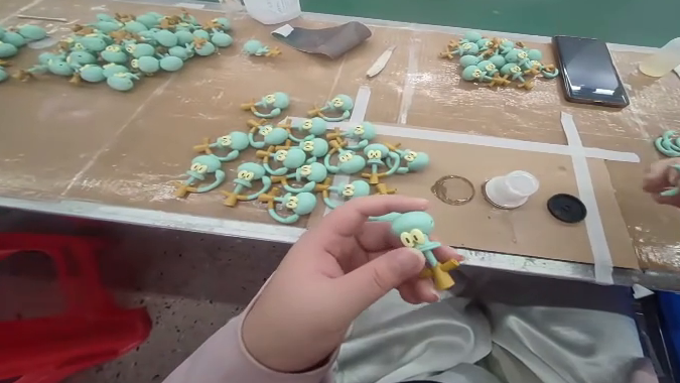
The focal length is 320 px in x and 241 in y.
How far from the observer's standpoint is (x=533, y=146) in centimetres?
32.4

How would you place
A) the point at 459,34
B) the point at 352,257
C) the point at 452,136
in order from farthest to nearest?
1. the point at 459,34
2. the point at 452,136
3. the point at 352,257

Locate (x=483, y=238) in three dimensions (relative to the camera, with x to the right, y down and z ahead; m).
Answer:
(0.129, 0.055, 0.297)

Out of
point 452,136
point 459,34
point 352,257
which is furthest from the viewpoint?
point 459,34

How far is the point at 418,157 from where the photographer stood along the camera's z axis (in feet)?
1.019

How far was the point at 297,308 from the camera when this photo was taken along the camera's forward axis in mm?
188

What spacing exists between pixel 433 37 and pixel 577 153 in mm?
291

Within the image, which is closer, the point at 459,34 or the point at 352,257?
the point at 352,257

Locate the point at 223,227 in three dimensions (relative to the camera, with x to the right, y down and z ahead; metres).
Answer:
(-0.102, 0.038, 0.327)

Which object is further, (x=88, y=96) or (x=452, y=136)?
(x=88, y=96)

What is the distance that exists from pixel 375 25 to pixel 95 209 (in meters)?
0.455

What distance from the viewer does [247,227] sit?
32.3 cm

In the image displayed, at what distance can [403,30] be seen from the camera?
416 mm

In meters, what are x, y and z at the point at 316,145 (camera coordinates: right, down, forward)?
(-0.024, -0.062, 0.328)

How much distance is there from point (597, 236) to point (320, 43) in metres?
0.432

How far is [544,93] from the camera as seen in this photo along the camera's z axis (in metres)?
0.359

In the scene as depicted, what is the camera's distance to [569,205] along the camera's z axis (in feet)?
0.978

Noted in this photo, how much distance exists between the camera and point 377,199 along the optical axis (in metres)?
0.197

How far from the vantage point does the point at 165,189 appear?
34.0 centimetres

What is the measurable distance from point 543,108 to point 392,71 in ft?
0.665

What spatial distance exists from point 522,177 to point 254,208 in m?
0.247

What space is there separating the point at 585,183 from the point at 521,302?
0.226 m

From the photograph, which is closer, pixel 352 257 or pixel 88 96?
pixel 352 257
